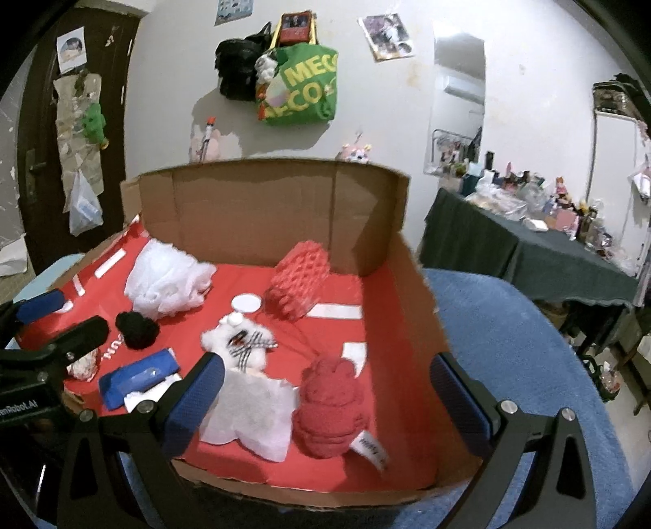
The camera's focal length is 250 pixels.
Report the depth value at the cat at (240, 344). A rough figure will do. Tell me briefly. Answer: Roughly 19 cm.
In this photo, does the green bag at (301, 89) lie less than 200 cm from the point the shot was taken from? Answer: yes
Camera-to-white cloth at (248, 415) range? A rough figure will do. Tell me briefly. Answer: Looks like 13 cm.
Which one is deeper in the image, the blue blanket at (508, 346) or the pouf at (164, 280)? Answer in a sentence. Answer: I'd go with the blue blanket.
